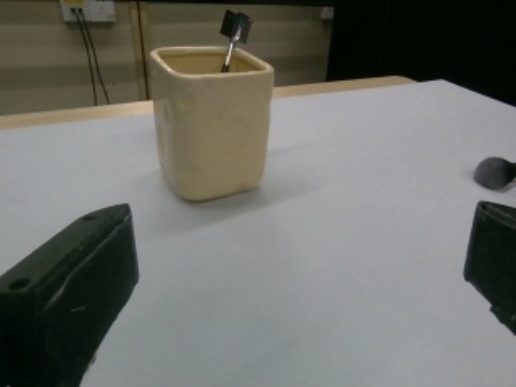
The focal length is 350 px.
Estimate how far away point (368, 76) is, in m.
1.56
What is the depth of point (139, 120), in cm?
42.5
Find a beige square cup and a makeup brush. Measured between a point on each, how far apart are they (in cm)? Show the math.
Beige square cup: at (212, 104), depth ≈ 24.7 cm
Makeup brush: at (497, 171), depth ≈ 35.6 cm
Gap across the image ≈ 27.8 cm
Depth gap = 35.6 - 24.7 = 10.9 cm
Straight-line distance = √(gap across the image² + depth gap²) = √(27.8² + 10.9²) = 29.9 cm
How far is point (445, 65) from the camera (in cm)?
122.0
